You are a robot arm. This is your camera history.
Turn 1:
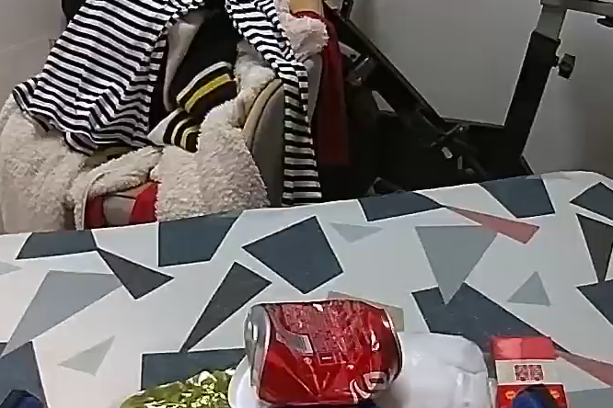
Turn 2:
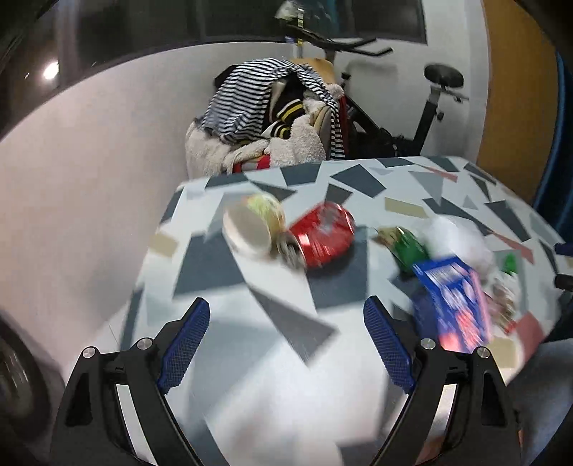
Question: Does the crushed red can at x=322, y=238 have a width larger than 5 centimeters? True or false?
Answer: True.

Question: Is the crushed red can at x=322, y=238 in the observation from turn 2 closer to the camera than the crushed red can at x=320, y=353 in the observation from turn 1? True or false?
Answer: True.

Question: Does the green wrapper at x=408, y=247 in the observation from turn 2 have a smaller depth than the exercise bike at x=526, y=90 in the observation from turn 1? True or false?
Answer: True.

